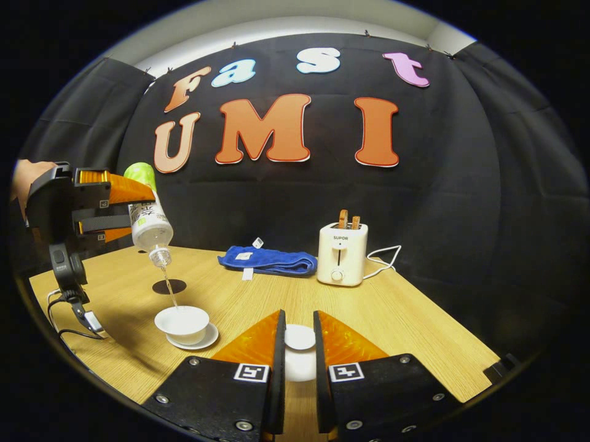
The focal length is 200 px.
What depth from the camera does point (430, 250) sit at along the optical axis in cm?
54.9

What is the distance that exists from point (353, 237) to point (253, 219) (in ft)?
1.274

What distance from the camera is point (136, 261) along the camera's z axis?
544 mm

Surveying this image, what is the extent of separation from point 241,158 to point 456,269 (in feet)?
2.961

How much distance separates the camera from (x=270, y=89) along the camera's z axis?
588 millimetres

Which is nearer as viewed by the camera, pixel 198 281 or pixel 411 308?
pixel 411 308

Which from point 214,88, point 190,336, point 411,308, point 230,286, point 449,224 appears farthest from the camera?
point 214,88

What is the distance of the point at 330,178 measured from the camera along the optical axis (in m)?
0.608

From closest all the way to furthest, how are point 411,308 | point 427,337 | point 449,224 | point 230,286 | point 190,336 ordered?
point 190,336 → point 427,337 → point 411,308 → point 230,286 → point 449,224

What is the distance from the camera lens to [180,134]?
2.201 ft

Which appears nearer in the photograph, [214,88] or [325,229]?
[325,229]

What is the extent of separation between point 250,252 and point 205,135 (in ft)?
1.822

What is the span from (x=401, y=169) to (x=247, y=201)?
541mm

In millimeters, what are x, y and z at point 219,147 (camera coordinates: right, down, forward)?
(-286, -321, 658)

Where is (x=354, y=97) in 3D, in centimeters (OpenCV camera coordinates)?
(20.5, -48.7, 53.0)

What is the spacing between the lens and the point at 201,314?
0.751 ft

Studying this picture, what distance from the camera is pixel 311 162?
0.610 metres

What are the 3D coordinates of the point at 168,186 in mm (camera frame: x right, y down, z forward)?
(-559, -175, 727)

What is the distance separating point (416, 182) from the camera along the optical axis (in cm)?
53.7

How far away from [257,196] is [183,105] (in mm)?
663

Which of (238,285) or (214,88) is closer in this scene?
(238,285)

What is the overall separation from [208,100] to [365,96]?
637 mm

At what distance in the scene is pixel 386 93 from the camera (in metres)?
0.499
